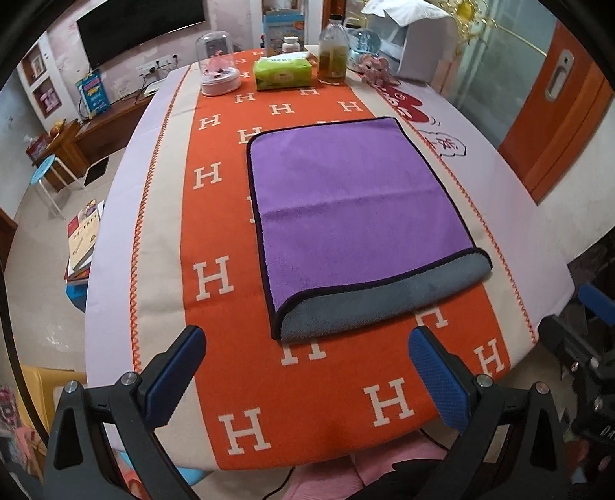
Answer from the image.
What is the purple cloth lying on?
The purple cloth is lying on the table runner with the letter H pattern.
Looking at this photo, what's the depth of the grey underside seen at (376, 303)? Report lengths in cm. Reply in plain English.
The depth is 24.5 cm.
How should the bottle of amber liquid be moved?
Keep it upright and grip firmly
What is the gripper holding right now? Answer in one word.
Nothing
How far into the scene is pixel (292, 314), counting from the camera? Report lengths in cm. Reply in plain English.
Pixel (292, 314) sits about 22.8 cm away.
